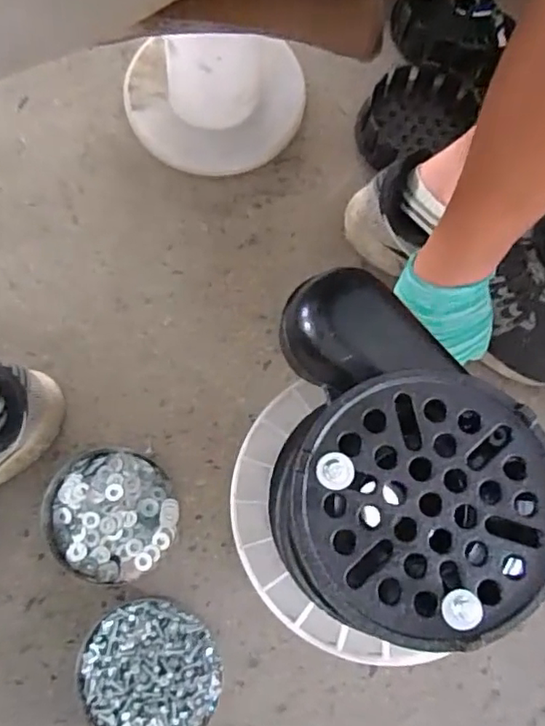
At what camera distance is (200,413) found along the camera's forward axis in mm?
608

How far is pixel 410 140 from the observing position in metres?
0.73

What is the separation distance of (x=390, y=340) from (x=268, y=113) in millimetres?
450

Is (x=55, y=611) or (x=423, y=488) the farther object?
(x=55, y=611)

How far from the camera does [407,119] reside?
2.397 ft

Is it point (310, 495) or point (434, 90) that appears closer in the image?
point (310, 495)

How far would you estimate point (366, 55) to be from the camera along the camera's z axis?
0.51 metres

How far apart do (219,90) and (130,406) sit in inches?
13.98

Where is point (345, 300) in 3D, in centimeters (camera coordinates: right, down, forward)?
(4.4, -3.7, 36.0)

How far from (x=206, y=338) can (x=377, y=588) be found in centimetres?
39.9

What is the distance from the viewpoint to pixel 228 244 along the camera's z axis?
67.4 centimetres

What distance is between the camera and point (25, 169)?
0.67 metres

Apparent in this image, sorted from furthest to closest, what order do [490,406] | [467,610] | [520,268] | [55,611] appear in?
[520,268] > [55,611] > [490,406] > [467,610]

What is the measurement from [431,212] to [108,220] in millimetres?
353

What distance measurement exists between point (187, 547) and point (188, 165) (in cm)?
44.0

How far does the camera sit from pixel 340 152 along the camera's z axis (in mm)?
714

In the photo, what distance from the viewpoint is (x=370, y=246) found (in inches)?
25.83

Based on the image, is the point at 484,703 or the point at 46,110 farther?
the point at 46,110

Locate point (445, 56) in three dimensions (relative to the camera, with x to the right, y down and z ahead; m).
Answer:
(0.197, -0.353, 0.724)

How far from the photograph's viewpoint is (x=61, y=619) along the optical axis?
526mm

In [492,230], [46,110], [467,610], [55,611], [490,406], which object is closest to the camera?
[467,610]

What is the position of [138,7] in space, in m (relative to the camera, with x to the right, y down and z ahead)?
(-0.099, -0.256, 0.433)

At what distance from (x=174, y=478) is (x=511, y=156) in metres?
0.40
